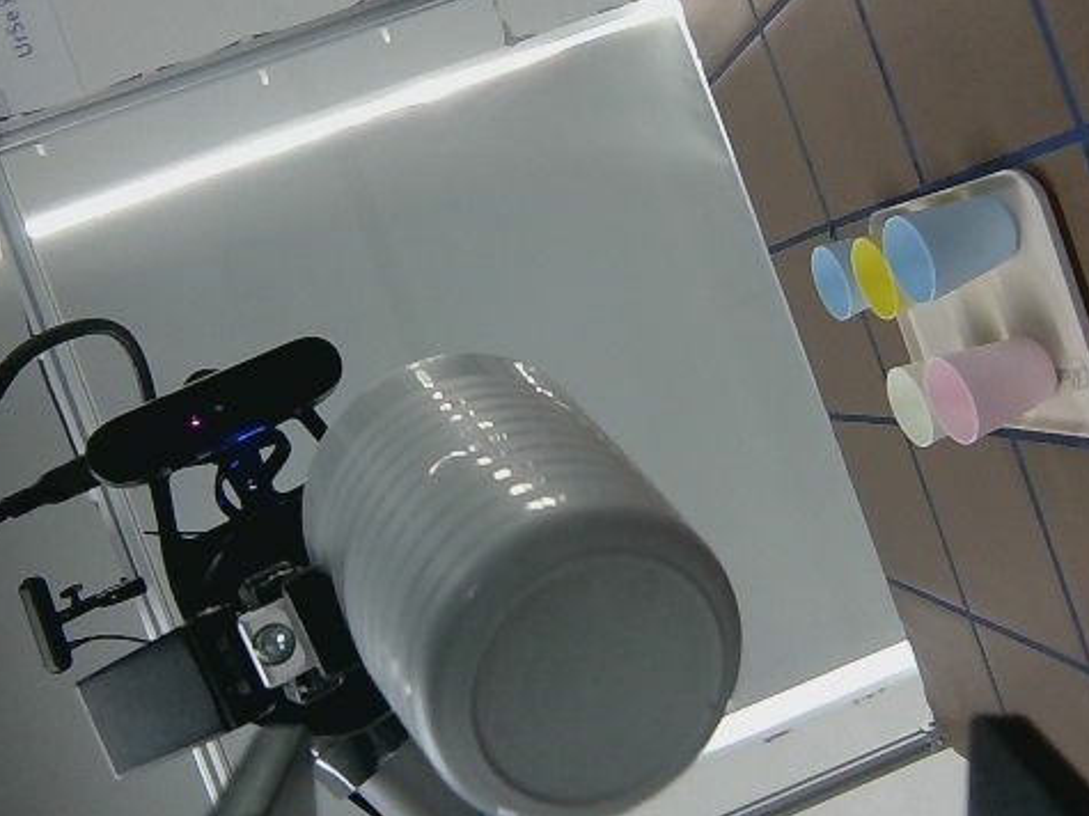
### Give your best guess for how wide the cup near <986, 388> is. I need it in centimeters.
6.6 cm

### How long is the cup near <986, 388> in actual size? I need it in centimeters.
9.9 cm

